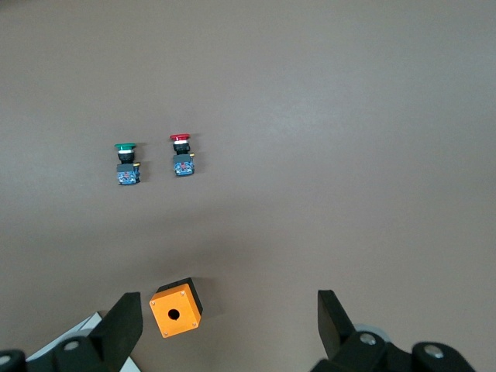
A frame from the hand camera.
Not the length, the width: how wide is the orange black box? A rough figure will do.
The estimated width of the orange black box is 9 cm.
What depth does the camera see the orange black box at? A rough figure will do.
The image puts the orange black box at a depth of 56 cm.
